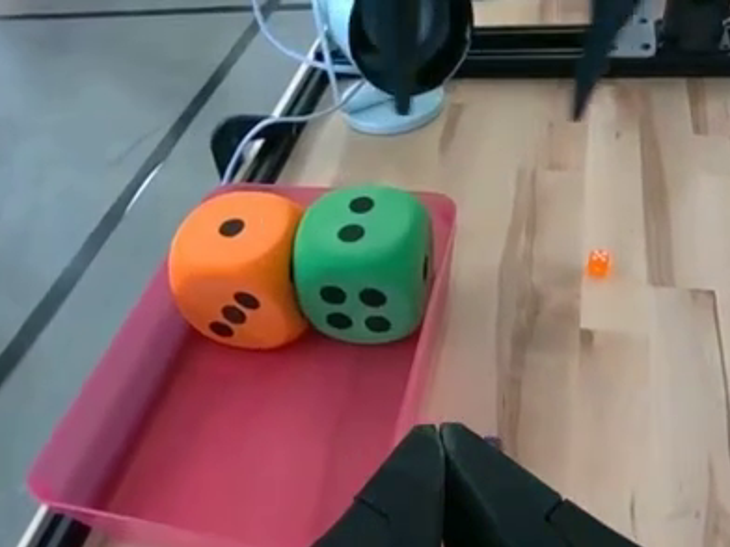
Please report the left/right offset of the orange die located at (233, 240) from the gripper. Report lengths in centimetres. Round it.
Looks like 11 cm to the left.
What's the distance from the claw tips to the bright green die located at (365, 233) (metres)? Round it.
The bright green die located at (365, 233) is 0.27 m away.
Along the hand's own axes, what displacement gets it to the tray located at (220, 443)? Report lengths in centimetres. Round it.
The TCP reaches the tray located at (220, 443) after a tool-frame translation of 11 cm to the left, 14 cm down and 24 cm forward.
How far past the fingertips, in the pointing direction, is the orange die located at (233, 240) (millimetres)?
Close to 279 mm.
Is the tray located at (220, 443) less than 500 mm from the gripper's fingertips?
Yes
